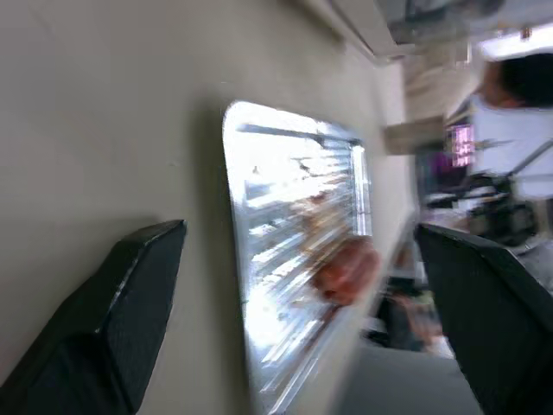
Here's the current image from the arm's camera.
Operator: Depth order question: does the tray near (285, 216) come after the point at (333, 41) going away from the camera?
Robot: no
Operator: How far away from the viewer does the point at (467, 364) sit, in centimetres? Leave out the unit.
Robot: 7
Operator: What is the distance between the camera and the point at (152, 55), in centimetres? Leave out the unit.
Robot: 10
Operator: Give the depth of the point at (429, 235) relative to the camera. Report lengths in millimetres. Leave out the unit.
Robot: 94
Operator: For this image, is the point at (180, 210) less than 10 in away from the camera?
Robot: yes
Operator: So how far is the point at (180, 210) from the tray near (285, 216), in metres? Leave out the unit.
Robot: 0.08
